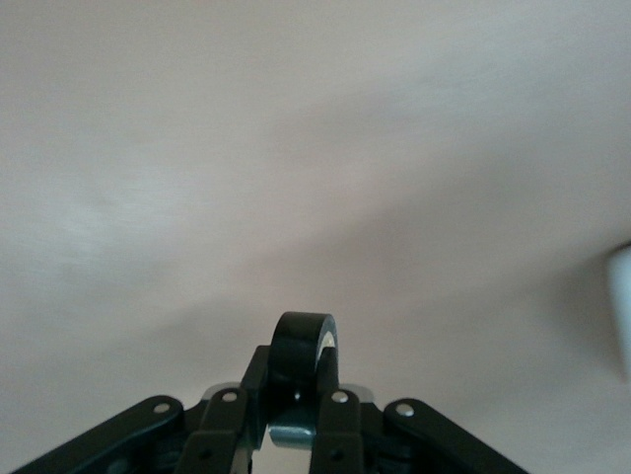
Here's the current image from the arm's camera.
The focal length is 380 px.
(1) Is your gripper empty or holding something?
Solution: It appears to be holding a dark ring-shaped object.
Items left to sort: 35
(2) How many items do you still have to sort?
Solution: I have 35 items left to sort.
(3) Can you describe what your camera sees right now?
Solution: A black gripper with a dark ring-shaped object between its fingers is in front of a plain greyish-white surface, with part of a pale object at the right edge.
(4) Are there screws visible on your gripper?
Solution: Yes, there are.
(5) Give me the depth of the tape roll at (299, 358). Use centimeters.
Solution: about 13.7 centimetres
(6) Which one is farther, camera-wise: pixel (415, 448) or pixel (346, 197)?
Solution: pixel (346, 197)
